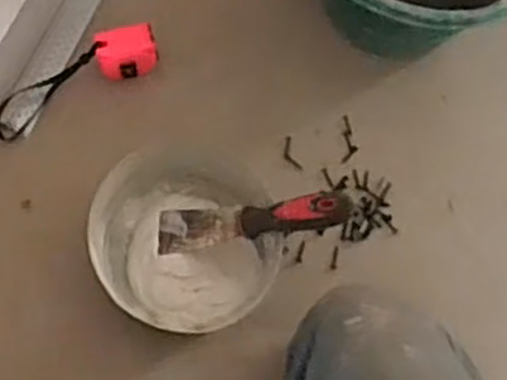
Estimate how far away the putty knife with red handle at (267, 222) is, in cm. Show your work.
Edge pixels: (157, 234), (354, 209)
Actual span ≈ 19.8 cm
Span in the image = √((354 - 157)² + (234 - 209)²) = 199 px
Focal length ≈ 830 px
Distance = focal length · actual span / span in the image = 830 · 19.8 / 199 = 82.6 cm
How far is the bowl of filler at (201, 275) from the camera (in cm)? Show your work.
Edge pixels: (86, 242), (282, 242)
Actual span ≈ 20.6 cm
Span in the image = 282 - 86 = 196 px
Distance = focal length · actual span / span in the image = 830 · 20.6 / 196 = 87.2 cm
